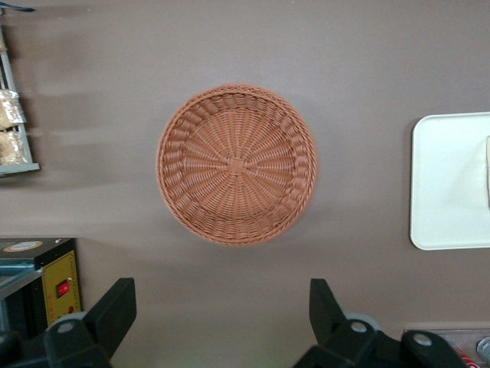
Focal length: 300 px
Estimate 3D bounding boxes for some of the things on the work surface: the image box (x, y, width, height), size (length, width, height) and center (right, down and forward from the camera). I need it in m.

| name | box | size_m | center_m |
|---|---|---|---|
| round wicker basket | [156, 84, 161, 162] | [0.284, 0.283, 0.059] | [-0.016, -0.033, 0.565] |

